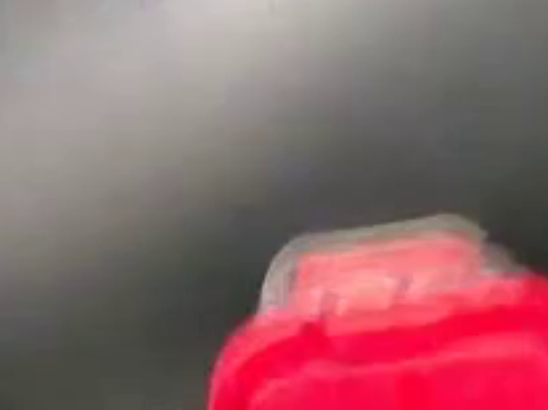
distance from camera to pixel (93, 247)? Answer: Maybe 18.6 centimeters.
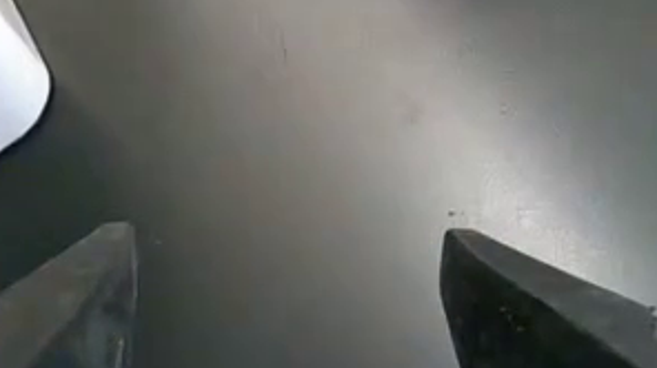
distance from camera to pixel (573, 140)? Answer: Maybe 25.0 centimeters.
